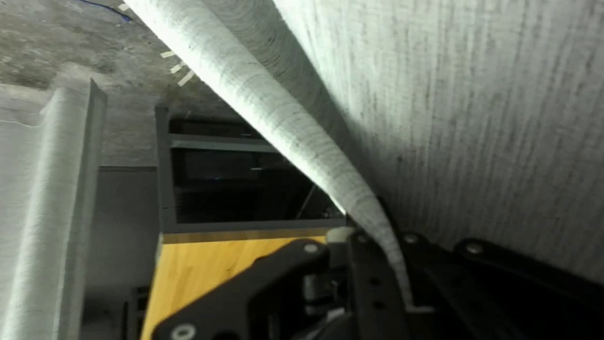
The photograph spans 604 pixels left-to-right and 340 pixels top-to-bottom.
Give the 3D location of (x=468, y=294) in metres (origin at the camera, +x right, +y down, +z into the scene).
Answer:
(0.040, 0.030, 0.094)

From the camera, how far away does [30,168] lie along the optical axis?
4.688 feet

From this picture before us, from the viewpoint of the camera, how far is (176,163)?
5.968ft

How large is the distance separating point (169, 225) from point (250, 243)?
331mm

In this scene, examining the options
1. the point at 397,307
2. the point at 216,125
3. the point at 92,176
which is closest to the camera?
the point at 397,307

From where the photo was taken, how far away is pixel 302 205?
2.239 metres

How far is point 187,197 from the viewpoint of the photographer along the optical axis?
5.861ft

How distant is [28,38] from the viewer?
153.0 centimetres

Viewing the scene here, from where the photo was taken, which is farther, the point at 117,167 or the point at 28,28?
the point at 117,167

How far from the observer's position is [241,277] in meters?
0.106

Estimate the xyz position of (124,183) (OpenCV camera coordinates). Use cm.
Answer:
(-108.3, 8.0, 232.5)

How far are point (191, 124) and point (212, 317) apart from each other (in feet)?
6.714

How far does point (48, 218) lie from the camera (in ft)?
4.057

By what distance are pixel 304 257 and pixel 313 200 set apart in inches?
81.17

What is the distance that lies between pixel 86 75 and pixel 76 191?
2.102 ft

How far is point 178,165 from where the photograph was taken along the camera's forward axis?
71.65 inches

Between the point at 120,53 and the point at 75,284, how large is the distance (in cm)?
103.2

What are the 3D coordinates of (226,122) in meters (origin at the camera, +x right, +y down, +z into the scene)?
(-0.422, -0.262, 2.125)

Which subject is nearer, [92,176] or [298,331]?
[298,331]

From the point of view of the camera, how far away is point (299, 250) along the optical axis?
0.388ft

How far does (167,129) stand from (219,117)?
300mm

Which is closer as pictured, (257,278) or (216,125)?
(257,278)

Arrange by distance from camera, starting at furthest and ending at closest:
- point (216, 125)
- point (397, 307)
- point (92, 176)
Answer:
1. point (216, 125)
2. point (92, 176)
3. point (397, 307)
